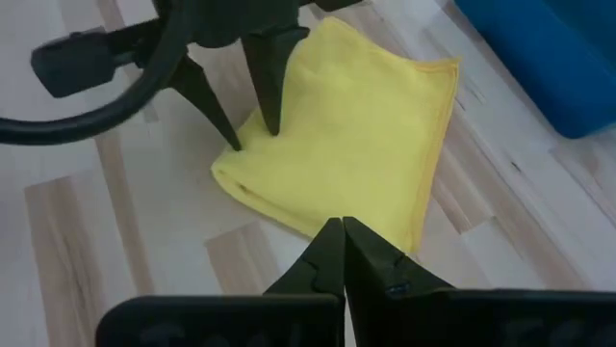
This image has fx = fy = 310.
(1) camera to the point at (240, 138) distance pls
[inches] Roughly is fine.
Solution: About 9 inches from the camera.
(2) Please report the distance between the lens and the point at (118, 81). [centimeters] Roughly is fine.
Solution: Roughly 24 centimeters.
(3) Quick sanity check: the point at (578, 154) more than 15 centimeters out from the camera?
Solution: yes
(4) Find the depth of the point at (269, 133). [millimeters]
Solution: Depth: 240 millimeters.
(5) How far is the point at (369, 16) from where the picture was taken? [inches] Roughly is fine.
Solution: Its depth is about 13 inches.
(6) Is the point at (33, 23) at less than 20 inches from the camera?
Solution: yes
